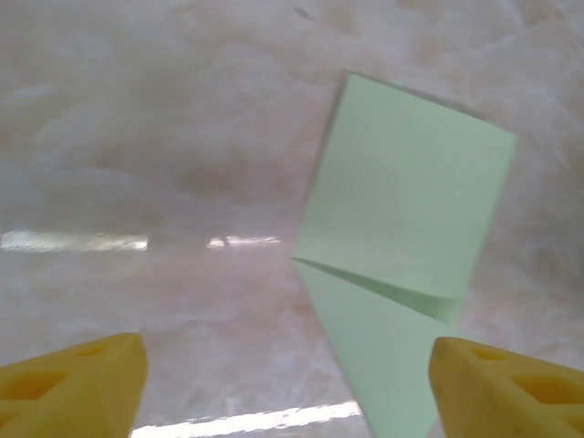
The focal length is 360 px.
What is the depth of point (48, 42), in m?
0.14
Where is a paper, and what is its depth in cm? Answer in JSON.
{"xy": [411, 178], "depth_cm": 19.2}
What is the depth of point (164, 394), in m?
0.16
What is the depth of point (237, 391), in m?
0.17
